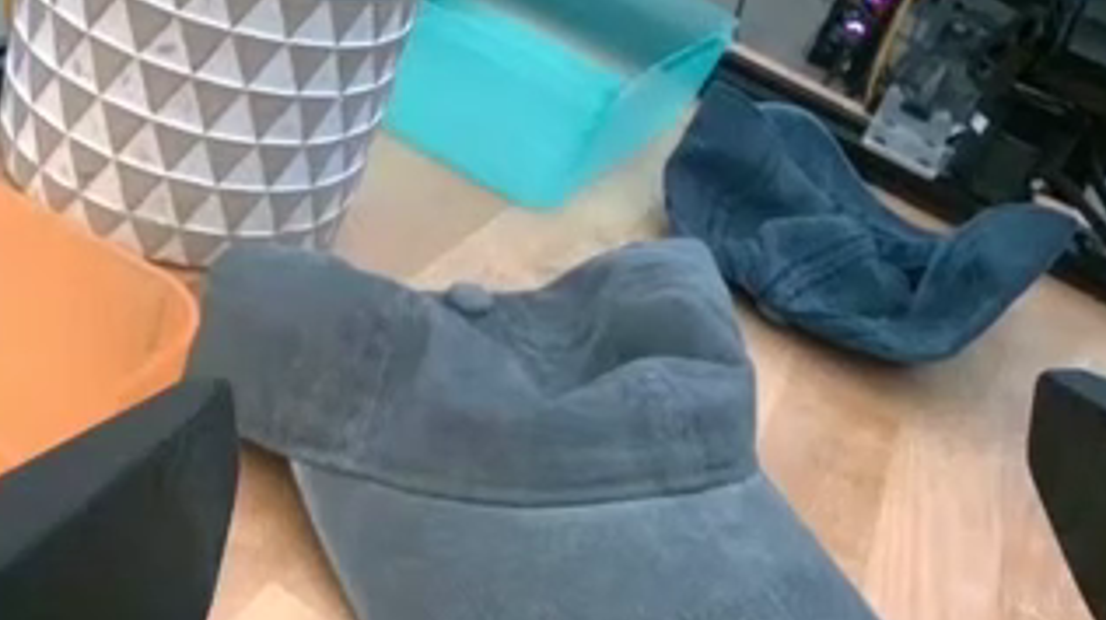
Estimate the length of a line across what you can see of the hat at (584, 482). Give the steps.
Physical size ≈ 12.4 cm
Endpoints: (351, 601), (750, 398)
Size in pixels = √((750 − 351)² + (601 − 398)²) = 448 px
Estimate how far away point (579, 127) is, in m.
0.494
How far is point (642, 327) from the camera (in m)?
0.365
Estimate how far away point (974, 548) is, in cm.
40.6
